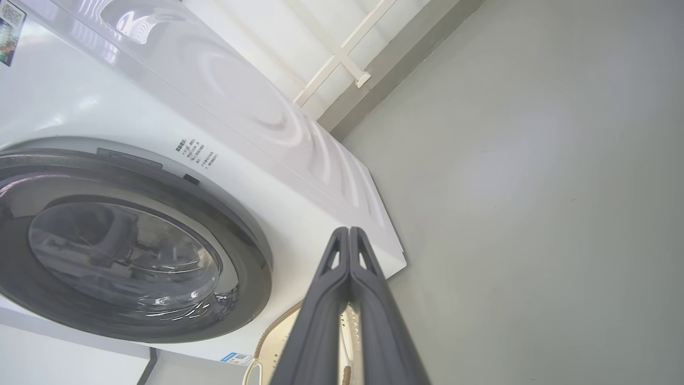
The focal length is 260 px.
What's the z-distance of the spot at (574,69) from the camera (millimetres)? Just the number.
552

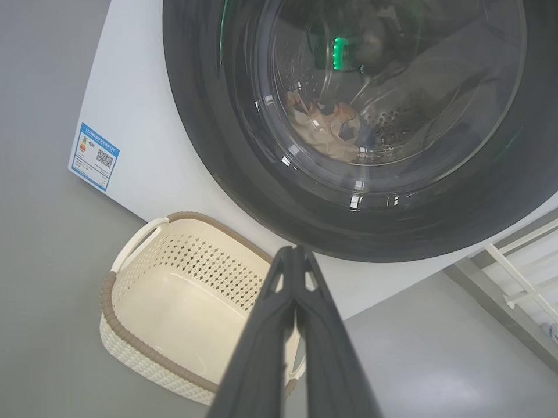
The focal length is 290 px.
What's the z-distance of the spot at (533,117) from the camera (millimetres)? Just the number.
278

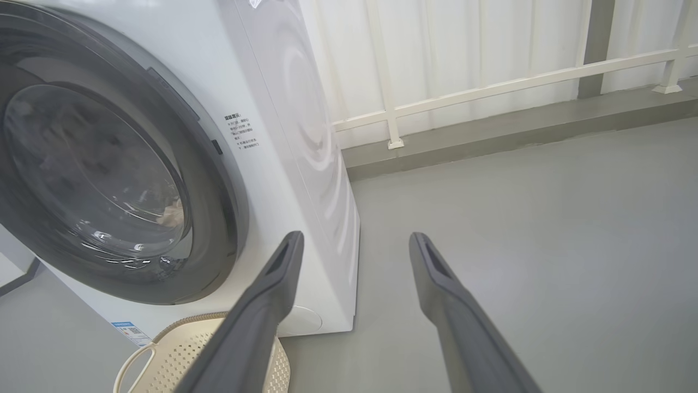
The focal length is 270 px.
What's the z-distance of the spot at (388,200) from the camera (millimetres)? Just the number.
1058

